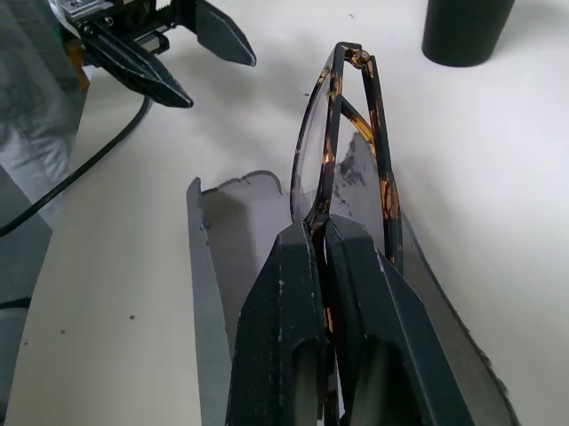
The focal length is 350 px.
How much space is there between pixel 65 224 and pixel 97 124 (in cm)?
11.1

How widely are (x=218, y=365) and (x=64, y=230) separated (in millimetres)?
159

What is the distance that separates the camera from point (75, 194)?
0.825ft

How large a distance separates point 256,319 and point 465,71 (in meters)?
0.316

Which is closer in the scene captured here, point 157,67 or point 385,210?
point 385,210

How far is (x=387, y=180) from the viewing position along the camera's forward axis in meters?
0.101

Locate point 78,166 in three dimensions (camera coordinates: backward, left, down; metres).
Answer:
(-0.273, 0.160, -0.034)

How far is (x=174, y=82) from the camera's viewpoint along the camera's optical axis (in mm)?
186

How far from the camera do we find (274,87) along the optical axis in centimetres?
30.7

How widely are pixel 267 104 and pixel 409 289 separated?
0.252 metres

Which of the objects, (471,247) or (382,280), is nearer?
(382,280)

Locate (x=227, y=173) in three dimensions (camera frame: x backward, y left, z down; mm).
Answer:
(-246, 39, -26)

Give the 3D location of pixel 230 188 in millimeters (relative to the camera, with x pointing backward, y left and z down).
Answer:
(-231, 34, -14)

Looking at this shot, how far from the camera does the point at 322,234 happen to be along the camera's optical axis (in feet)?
0.281

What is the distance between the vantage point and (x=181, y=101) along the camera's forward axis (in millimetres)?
186

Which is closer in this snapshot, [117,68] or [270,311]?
[270,311]

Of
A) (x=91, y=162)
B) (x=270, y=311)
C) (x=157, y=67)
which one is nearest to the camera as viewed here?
(x=270, y=311)

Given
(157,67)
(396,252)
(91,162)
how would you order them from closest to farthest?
(396,252) < (157,67) < (91,162)

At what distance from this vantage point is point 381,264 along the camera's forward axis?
70 millimetres

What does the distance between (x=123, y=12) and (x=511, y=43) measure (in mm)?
323

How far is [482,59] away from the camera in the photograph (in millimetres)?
296

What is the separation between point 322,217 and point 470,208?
0.505 ft

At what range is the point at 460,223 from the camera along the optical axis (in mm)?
199
